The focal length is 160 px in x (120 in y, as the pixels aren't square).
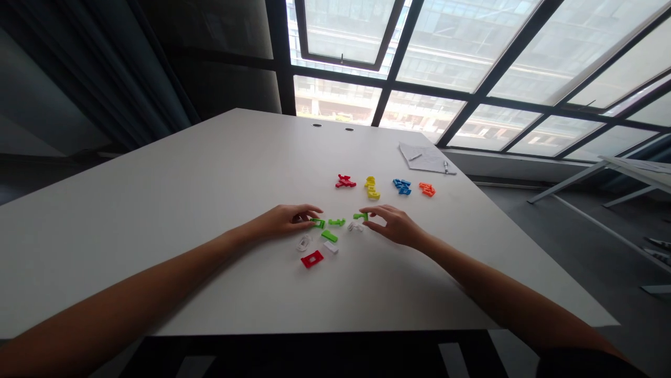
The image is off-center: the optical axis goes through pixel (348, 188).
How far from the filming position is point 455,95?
1.449 metres

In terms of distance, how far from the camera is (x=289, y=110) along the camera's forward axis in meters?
1.530

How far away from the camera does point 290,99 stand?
144.9 centimetres

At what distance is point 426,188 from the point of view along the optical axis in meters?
0.578

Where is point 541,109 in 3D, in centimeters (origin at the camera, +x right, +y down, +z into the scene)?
(187.2, -102.2, 159.2)

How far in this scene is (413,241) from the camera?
1.034 feet

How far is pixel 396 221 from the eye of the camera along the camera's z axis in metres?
0.329

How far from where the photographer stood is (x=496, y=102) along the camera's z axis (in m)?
1.497

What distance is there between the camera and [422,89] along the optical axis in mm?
1381

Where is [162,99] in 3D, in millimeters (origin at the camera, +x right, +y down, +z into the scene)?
(-1437, -918, 1260)

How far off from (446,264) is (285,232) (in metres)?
0.319

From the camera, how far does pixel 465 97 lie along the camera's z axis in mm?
1473

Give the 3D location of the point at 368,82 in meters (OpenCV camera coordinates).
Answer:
(0.150, -1.106, 1.287)
